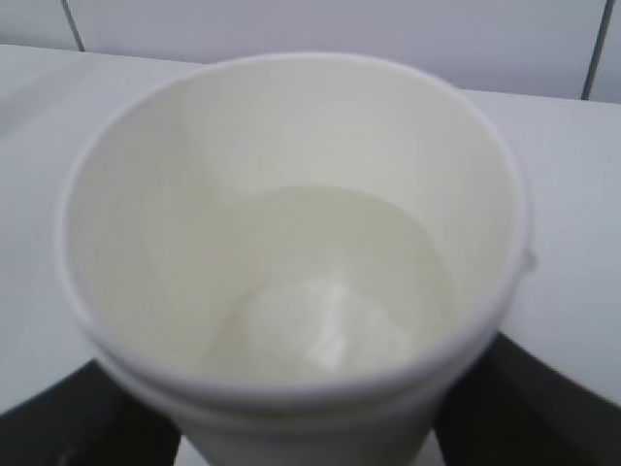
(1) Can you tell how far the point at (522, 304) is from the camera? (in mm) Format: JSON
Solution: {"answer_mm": 167}
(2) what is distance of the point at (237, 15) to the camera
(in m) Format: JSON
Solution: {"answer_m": 0.348}
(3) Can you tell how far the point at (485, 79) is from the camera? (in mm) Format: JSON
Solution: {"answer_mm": 307}
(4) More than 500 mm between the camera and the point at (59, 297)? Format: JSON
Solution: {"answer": false}
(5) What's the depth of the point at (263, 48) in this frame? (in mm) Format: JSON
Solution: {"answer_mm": 358}
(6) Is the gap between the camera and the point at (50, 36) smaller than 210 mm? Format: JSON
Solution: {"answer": false}
